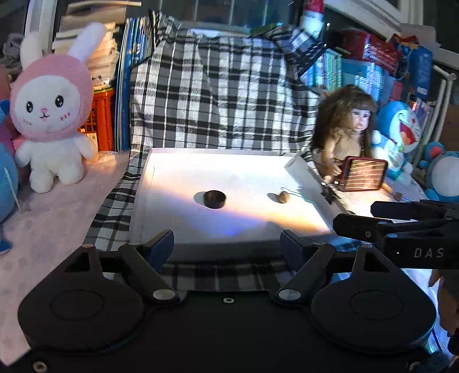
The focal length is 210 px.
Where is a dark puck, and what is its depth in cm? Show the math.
Location: (214, 198)
Endpoints: (203, 199), (225, 199)
Apparent span = 225 - 203 = 22 px
True span ≈ 3.2 cm
Distance = focal length * true span / apparent span = 210 * 3.2 / 22 = 30.5 cm
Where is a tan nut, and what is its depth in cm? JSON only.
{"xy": [283, 197], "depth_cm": 33.9}
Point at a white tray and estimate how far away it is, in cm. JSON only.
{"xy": [161, 184], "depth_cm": 33.6}
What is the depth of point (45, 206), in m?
0.25
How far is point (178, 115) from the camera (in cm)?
38.6
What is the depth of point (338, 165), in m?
0.41
